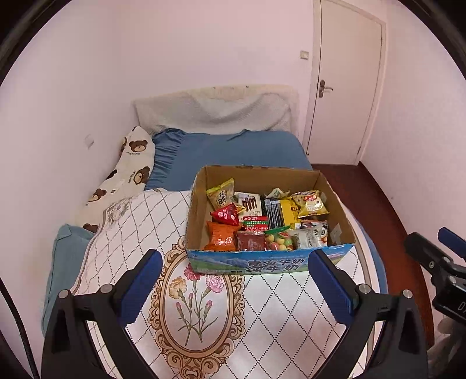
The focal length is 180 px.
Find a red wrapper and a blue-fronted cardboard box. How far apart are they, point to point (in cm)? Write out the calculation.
Red wrapper: at (227, 215), depth ≈ 37.4 cm
Blue-fronted cardboard box: at (259, 180), depth ≈ 47.3 cm
Difference across the image ≈ 11.5 cm
Depth difference = 47.3 − 37.4 = 9.9 cm
Straight-line distance = √(difference across the image² + depth difference²) = √(11.5² + 9.9²) = 15.2 cm
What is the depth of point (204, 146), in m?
1.348
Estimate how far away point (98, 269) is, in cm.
36.3
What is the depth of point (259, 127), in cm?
151.8
